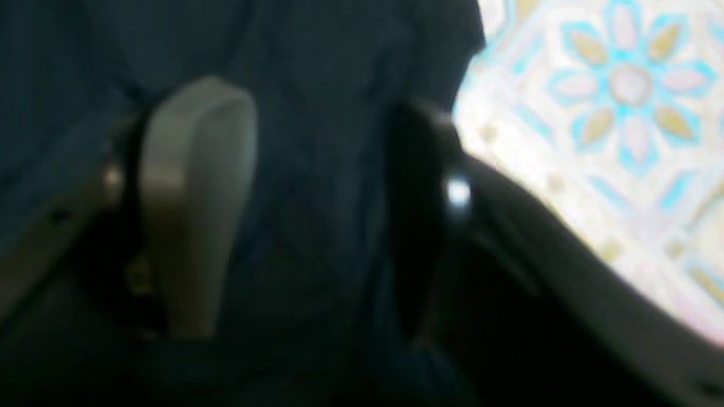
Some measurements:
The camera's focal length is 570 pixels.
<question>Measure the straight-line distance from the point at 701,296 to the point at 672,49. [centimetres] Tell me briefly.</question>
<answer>Around 10.0 cm.</answer>
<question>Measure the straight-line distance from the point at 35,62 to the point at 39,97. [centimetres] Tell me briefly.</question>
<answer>Around 1.6 cm.</answer>
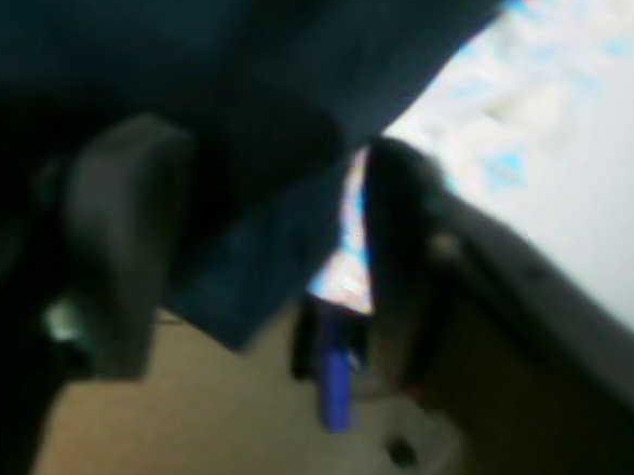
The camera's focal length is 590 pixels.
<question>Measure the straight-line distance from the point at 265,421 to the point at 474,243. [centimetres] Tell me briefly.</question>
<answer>Around 129.5 cm.</answer>
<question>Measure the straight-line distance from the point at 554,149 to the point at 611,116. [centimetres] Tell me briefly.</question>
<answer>Around 3.8 cm.</answer>
